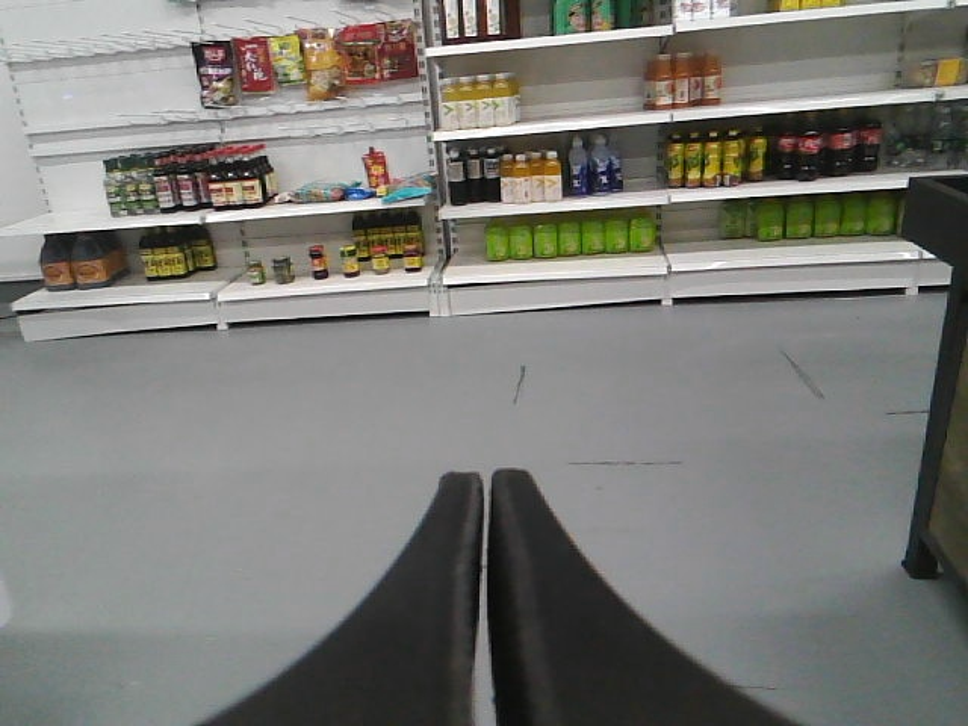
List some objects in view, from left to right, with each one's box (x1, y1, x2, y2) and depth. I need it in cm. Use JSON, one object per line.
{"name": "white store shelf", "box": [0, 210, 204, 237], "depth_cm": 323.4}
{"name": "white store shelf", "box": [12, 269, 239, 313], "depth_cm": 317.4}
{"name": "red snack bag", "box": [231, 36, 277, 94], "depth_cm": 302.8}
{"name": "small jar", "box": [247, 260, 266, 286], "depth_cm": 312.7}
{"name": "small jar", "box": [272, 256, 295, 284], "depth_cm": 306.2}
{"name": "small jar", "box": [309, 245, 328, 280], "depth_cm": 305.5}
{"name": "small jar", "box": [340, 245, 360, 278], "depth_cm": 305.2}
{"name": "small jar", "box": [371, 244, 390, 275], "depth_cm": 308.5}
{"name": "small jar", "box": [404, 242, 424, 272], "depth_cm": 307.2}
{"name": "white store shelf", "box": [427, 24, 673, 57], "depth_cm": 273.9}
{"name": "white store shelf", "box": [433, 110, 672, 142], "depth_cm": 275.5}
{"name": "white store shelf", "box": [439, 182, 669, 221], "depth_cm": 288.1}
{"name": "green bottle", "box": [486, 224, 510, 262], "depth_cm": 304.4}
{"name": "orange juice bottle", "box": [513, 153, 531, 203], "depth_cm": 284.5}
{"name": "orange juice bottle", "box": [528, 151, 544, 203], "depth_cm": 283.6}
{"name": "orange juice bottle", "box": [543, 150, 563, 201], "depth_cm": 282.4}
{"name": "green bottle", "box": [581, 218, 605, 254], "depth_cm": 300.0}
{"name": "white store shelf", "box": [667, 169, 966, 204], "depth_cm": 271.3}
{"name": "white store shelf", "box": [672, 88, 939, 123], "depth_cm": 263.2}

